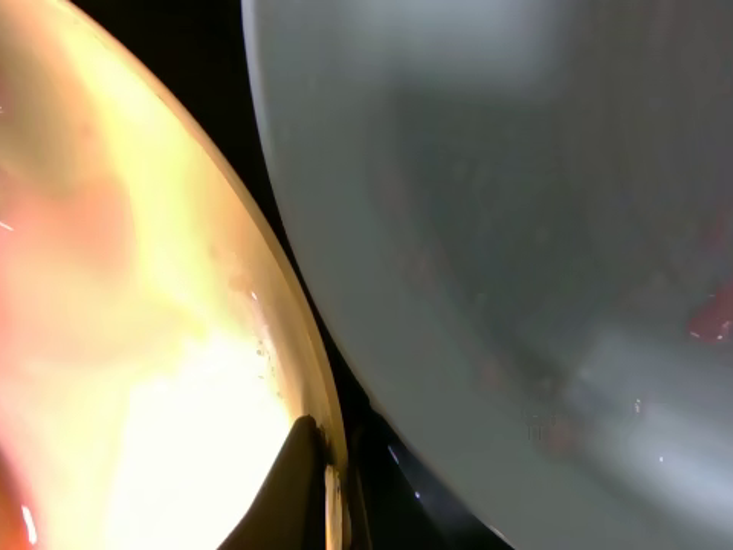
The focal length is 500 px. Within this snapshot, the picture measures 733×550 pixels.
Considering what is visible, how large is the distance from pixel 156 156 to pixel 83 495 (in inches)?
3.28

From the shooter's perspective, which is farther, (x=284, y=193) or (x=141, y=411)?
(x=141, y=411)

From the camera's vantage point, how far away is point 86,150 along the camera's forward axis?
8.7 centimetres

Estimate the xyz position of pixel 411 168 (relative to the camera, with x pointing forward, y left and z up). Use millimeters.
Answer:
(83, -7, 18)

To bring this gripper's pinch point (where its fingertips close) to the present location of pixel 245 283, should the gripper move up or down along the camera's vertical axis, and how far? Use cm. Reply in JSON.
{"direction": "up", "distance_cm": 3.3}

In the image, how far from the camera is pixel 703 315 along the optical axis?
84mm

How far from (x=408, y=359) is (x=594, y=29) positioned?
0.189 feet

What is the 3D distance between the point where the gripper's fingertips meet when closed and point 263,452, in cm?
1.4

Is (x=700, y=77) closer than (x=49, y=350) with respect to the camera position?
Yes

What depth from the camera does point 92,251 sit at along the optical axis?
0.306ft

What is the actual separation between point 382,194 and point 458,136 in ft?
0.050

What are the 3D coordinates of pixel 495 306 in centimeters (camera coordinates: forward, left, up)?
(8.7, -2.2, -0.5)

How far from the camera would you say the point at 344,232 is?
85mm

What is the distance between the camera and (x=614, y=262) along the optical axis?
8.3cm

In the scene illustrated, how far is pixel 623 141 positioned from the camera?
0.078 m

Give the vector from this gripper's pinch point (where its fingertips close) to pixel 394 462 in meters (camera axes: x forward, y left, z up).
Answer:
(-0.020, -0.013, 0.007)

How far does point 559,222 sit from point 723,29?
0.107ft

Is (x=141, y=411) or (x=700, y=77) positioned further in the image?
(x=141, y=411)

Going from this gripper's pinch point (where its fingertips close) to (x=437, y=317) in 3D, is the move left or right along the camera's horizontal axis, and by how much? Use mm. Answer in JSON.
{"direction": "right", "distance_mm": 21}

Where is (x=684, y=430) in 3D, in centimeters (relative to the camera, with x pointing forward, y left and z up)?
(9.0, -5.5, -2.7)

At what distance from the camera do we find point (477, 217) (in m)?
0.085

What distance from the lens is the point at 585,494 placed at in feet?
0.301

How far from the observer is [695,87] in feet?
0.245

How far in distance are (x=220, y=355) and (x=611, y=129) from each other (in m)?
0.078
